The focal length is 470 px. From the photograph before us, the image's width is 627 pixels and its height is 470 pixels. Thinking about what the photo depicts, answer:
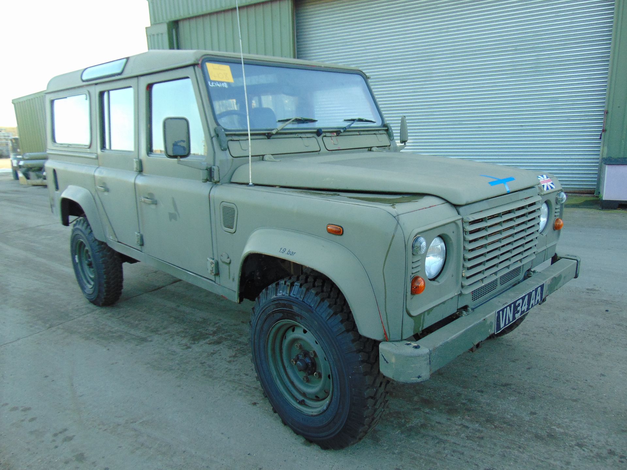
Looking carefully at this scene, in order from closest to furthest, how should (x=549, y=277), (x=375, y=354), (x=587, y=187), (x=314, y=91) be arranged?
(x=375, y=354), (x=549, y=277), (x=314, y=91), (x=587, y=187)

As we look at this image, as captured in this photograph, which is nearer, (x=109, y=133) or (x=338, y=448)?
(x=338, y=448)

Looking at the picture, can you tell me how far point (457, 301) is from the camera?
2283mm

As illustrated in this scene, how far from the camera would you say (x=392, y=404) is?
2811mm

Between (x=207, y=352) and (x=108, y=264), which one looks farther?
(x=108, y=264)

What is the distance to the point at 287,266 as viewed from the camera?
2775mm

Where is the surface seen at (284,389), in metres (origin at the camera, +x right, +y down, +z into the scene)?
(-0.16, 0.85, 2.59)

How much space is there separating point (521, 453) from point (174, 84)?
298 cm

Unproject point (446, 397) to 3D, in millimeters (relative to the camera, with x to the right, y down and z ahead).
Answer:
(812, 990, 2861)

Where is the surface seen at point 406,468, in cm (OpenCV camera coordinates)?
(45, 113, 228)

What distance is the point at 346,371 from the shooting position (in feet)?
7.03

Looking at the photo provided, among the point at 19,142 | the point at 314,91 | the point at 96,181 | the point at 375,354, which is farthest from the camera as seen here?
the point at 19,142

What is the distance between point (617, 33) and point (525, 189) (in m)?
7.54

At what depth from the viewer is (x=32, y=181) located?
15.3 meters

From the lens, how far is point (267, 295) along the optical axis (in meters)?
2.50

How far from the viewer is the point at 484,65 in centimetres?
951

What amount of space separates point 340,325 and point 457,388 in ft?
4.05

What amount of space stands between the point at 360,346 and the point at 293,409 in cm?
66

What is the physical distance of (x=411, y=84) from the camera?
10406 mm

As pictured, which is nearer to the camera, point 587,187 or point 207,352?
point 207,352

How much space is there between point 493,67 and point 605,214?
12.1 feet

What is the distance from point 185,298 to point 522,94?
7.84m

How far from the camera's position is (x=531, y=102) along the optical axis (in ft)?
30.2
